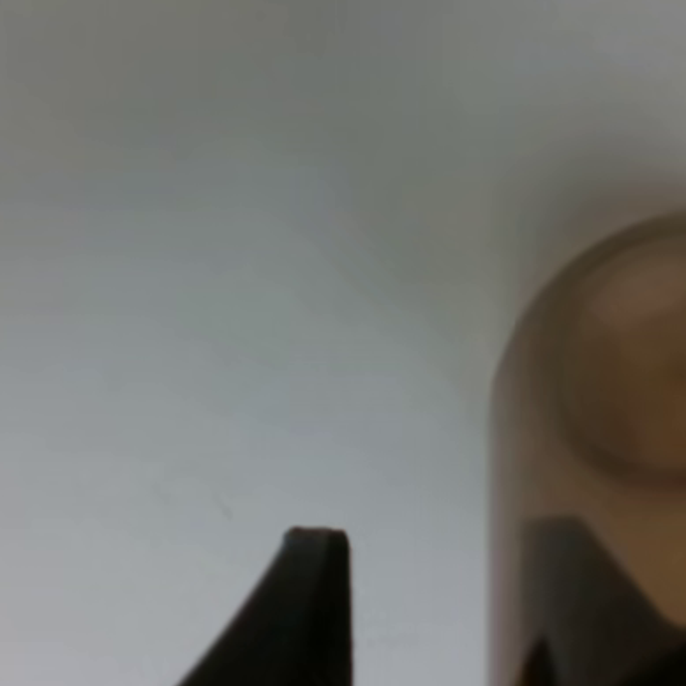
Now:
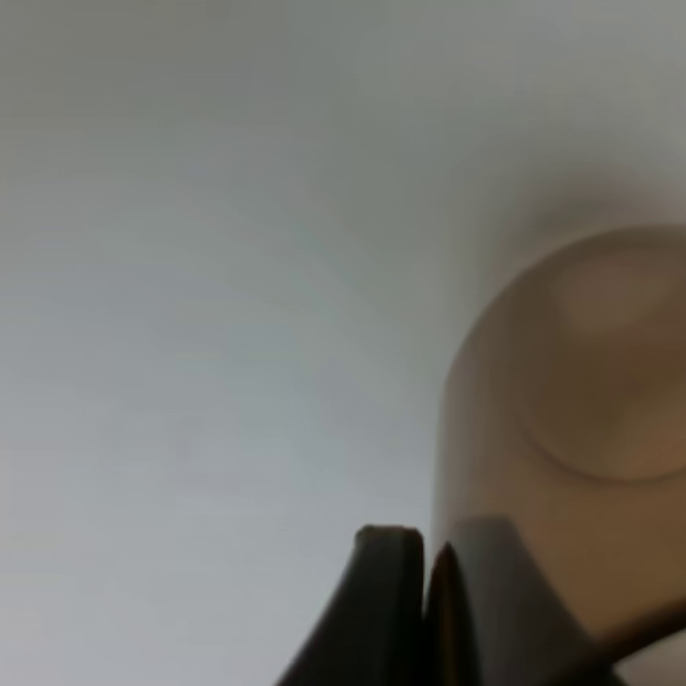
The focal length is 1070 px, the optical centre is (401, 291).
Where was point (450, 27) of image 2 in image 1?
[510, 81]
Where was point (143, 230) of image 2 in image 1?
[195, 290]
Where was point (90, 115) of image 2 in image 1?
[142, 174]
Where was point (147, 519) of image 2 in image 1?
[196, 587]
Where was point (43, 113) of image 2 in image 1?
[94, 173]
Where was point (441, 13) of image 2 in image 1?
[501, 66]
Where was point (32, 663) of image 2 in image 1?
out of view
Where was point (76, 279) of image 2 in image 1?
[126, 341]
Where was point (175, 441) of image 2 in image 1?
[225, 507]
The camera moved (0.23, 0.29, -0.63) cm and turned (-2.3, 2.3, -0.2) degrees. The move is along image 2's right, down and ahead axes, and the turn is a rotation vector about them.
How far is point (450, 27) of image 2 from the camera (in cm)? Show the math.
In image 1: (510, 81)
Lens distortion: small
With the camera's turn undone = (510, 81) rotated by (2.3, -2.3, 0.2) degrees = (468, 37)
Disparity in x = 468 - 450 = 18 px
Pixels from centre = 468 - 401 = 67 px
Depth = (focal length × move right - pixels from centre × move ahead) / disparity = (1070 × 0.23 - 67 × (-0.63)) / 18 = (246.1 - (-42.21)) / 18 = 288.31 / 18 = 16.0 cm
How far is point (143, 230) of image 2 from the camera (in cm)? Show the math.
In image 1: (195, 290)
Lens distortion: small
With the camera's turn undone = (195, 290) rotated by (2.3, -2.3, 0.2) degrees = (150, 246)
Disparity in y = 246 - 230 = 16 px
Pixels from centre = 246 - 291 = -45 px
Depth = (focal length × move down - pixels from centre × move ahead) / disparity = (1070 × 0.29 - (-45) × (-0.63)) / 16 = (310.3 - 28.35) / 16 = 281.95 / 16 = 17.6 cm
